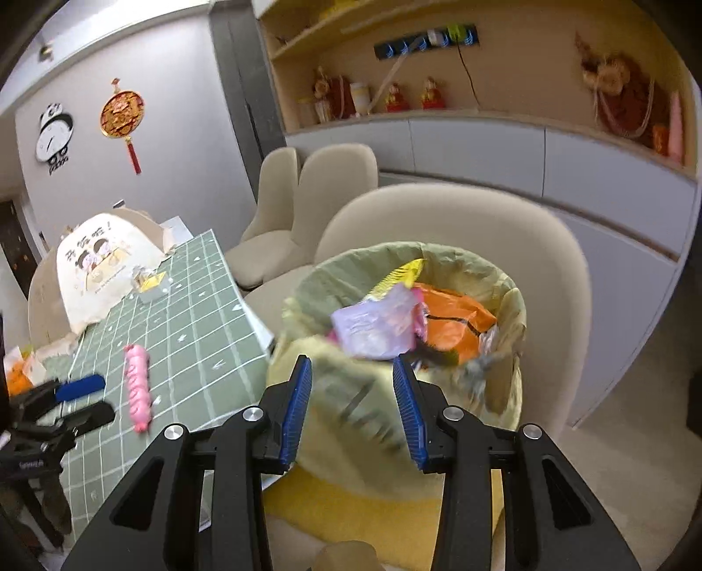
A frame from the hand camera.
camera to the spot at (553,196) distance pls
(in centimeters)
48.1 cm
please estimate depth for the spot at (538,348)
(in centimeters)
25.2 cm
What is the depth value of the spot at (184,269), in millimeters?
534 mm
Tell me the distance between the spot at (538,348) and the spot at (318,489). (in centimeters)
36.4 cm
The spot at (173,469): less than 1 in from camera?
no
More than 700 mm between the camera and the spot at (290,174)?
yes
